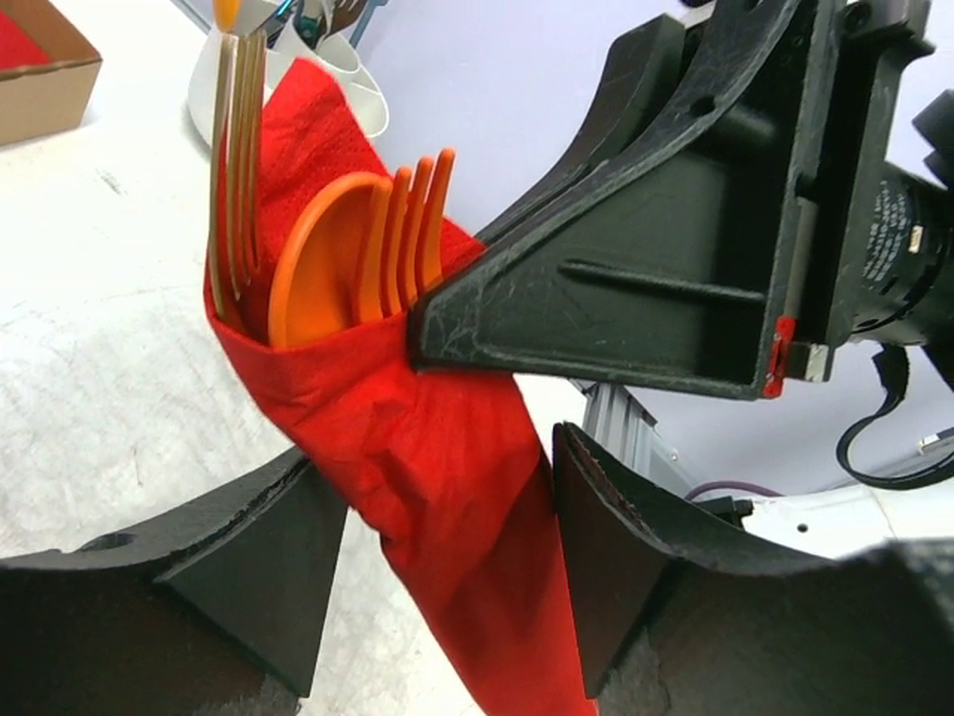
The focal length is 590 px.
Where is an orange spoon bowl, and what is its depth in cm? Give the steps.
Location: (309, 302)
Edges: (303, 344), (346, 174)
Size in pixels = √((346 - 303)² + (344 - 174)²) = 175 px
True size ≈ 2.8 cm
Depth = focal length · true size / size in pixels = 590 · 2.8 / 175 = 9.4 cm
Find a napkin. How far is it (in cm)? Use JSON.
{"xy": [436, 454], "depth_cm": 12.0}
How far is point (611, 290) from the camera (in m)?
0.129
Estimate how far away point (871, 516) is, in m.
0.377
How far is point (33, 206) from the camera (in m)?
0.355
